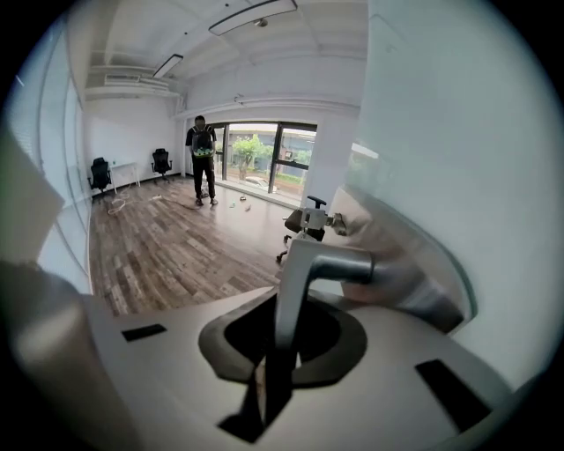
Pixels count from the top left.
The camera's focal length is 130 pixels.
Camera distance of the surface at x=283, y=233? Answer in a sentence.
Relative to the camera, the surface at x=283, y=233 sits at a depth of 202 cm.
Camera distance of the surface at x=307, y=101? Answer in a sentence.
Relative to the camera, the surface at x=307, y=101 sits at a depth of 173 cm.
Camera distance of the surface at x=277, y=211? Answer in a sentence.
Relative to the camera, the surface at x=277, y=211 sits at a depth of 268 cm.
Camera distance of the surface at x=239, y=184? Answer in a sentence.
Relative to the camera, the surface at x=239, y=184 sits at a depth of 356 cm.
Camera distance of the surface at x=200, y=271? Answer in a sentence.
Relative to the camera, the surface at x=200, y=271 sits at a depth of 113 cm.
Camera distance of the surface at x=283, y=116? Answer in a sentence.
Relative to the camera, the surface at x=283, y=116 sits at a depth of 231 cm.
